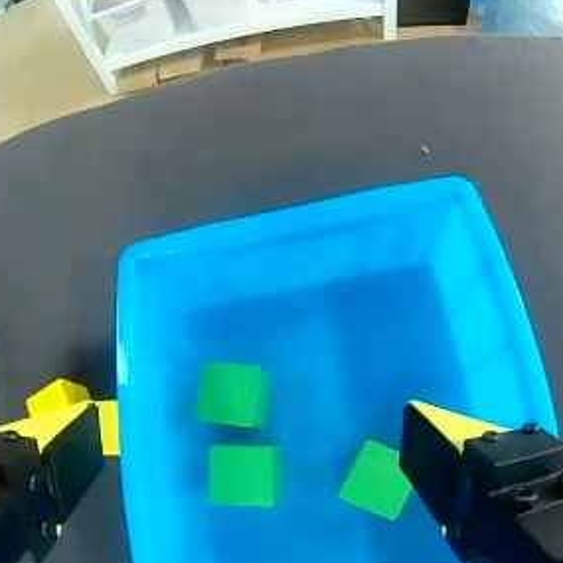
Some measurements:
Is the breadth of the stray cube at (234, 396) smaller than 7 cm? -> yes
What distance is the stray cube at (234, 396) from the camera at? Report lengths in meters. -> roughly 0.189 m
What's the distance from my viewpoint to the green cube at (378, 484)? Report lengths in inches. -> roughly 6.2 in
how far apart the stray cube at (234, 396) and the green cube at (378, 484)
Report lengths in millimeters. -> roughly 78 mm
